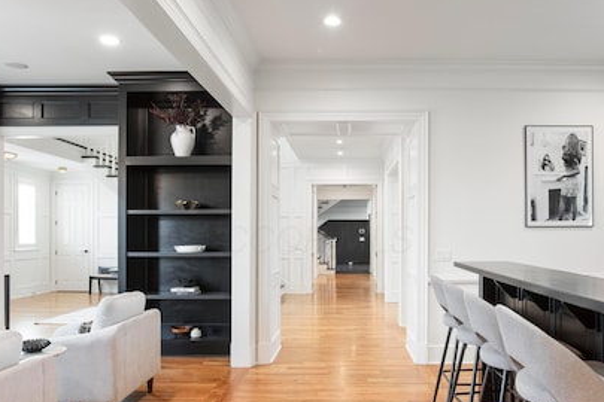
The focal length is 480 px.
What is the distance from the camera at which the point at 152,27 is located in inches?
111

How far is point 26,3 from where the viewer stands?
12.0ft

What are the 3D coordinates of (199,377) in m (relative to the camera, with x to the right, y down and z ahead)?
(-0.94, 1.62, 4.28)

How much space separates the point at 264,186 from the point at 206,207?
0.82 metres

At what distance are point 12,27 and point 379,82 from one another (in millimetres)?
3222

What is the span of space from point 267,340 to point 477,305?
2.86 metres

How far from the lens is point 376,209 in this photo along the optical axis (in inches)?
428

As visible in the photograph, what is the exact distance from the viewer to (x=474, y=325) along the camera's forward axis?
98.4 inches

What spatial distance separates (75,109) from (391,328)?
475 cm

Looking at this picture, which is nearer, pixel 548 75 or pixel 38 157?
pixel 548 75

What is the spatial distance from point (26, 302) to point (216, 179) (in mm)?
6366

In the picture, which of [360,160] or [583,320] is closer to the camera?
[583,320]

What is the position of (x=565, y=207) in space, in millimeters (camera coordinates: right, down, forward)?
(2633, 73, 4694)

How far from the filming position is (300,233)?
9.69 meters

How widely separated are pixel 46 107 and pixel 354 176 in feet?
20.0

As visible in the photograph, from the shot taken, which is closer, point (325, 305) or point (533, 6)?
point (533, 6)

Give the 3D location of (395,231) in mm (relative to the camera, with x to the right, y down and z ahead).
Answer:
(1763, 585, 8881)

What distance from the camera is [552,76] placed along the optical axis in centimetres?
478

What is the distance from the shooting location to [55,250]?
11073 millimetres

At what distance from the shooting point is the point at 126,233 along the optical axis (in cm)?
499

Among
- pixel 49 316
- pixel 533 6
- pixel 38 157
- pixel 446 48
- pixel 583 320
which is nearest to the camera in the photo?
pixel 583 320

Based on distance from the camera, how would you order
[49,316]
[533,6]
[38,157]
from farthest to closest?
[38,157]
[49,316]
[533,6]

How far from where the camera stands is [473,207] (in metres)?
4.77
